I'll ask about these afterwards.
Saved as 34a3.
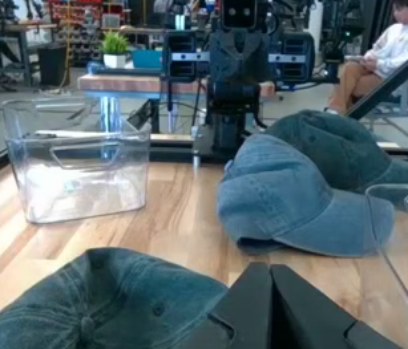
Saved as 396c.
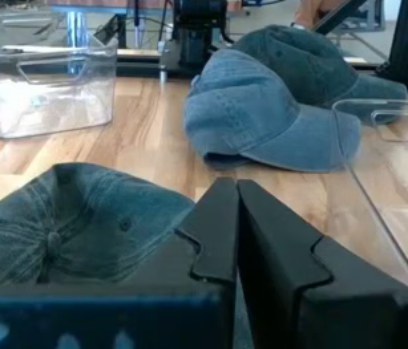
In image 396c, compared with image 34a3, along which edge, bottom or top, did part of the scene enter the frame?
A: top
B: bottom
B
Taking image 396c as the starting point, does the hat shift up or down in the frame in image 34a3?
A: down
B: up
A
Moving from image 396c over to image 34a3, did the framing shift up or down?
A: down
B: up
B
